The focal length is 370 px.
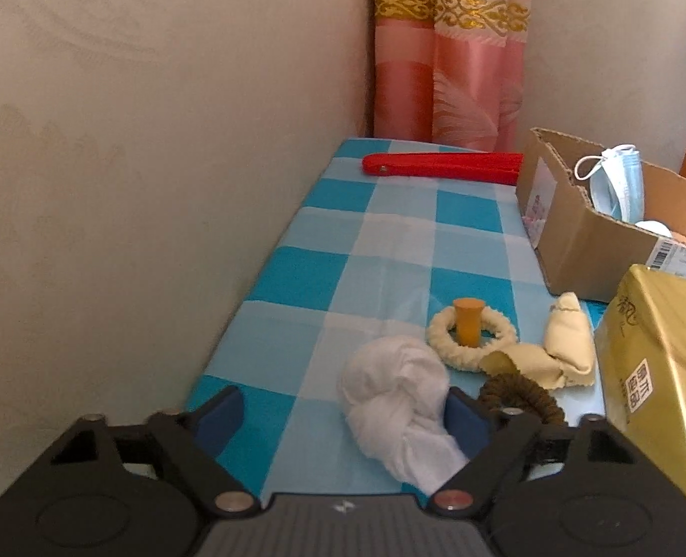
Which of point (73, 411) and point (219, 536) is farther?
point (73, 411)

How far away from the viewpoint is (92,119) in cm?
9.1

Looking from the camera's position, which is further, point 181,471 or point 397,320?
point 397,320

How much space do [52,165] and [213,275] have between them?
113 millimetres

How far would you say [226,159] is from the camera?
182 mm

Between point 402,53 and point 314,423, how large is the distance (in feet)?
1.673

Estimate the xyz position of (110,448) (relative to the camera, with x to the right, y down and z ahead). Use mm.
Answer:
(-55, 39, 69)

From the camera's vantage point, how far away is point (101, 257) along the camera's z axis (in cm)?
10.8

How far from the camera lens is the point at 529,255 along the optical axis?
254 mm

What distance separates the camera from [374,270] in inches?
9.49

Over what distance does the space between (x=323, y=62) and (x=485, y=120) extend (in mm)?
245

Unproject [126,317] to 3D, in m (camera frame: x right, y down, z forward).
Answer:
(-0.082, 0.014, 0.124)

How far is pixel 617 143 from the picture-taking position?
0.866m

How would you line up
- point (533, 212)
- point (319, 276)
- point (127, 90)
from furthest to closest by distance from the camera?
point (533, 212), point (319, 276), point (127, 90)

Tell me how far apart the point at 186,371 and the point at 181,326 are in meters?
0.024

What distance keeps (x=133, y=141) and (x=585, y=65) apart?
1149 mm

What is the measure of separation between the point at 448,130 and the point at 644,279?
388mm

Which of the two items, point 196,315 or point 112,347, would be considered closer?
point 112,347

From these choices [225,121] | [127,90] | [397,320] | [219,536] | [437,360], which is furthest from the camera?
[397,320]

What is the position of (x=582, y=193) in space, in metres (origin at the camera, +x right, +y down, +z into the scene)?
(0.138, -0.052, 0.181)

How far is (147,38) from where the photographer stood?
0.336 ft

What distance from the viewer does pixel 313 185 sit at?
0.336m

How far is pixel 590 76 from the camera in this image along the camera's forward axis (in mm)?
778
